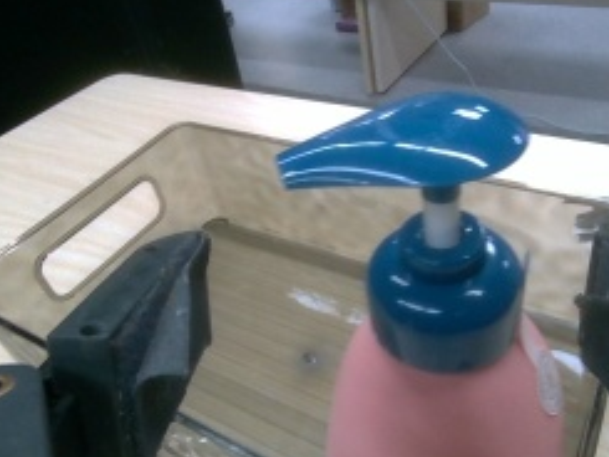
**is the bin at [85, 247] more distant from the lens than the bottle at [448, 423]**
Yes

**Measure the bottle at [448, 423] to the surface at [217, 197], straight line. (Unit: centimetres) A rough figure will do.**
26 cm

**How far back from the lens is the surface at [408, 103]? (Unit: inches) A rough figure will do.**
4 in

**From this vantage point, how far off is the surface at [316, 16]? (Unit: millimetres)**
2388 mm

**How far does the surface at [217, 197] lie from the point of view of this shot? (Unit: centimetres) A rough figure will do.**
36 cm

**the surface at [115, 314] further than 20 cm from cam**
No

